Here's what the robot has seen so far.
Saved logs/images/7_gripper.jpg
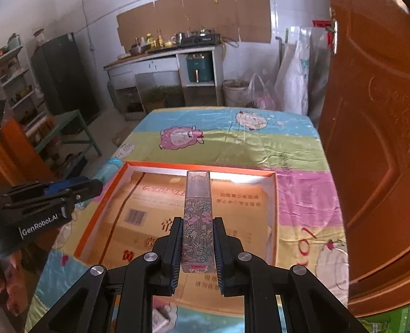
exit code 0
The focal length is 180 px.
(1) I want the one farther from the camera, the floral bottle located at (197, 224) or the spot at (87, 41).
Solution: I'd go with the spot at (87, 41).
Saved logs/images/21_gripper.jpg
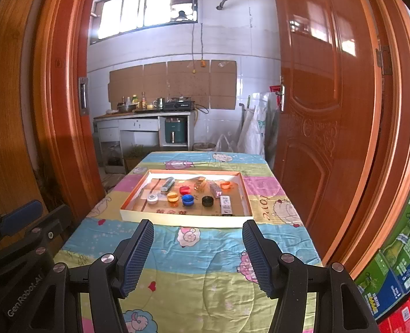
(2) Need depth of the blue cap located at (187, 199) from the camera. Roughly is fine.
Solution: Around 18 inches.
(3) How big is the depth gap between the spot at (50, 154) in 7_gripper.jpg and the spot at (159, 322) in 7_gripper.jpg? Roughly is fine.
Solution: That's about 52 inches.
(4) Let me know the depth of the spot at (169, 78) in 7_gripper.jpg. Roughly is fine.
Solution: It's 71 inches away.
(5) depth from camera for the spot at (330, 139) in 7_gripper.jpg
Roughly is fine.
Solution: I'd say 29 inches.
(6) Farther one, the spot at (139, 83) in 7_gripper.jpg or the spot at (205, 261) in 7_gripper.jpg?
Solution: It's the spot at (139, 83) in 7_gripper.jpg.
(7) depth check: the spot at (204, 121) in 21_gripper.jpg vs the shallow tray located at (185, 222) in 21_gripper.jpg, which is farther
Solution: That would be the spot at (204, 121) in 21_gripper.jpg.
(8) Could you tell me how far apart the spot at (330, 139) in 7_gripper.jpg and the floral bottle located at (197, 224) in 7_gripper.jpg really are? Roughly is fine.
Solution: Roughly 36 inches.
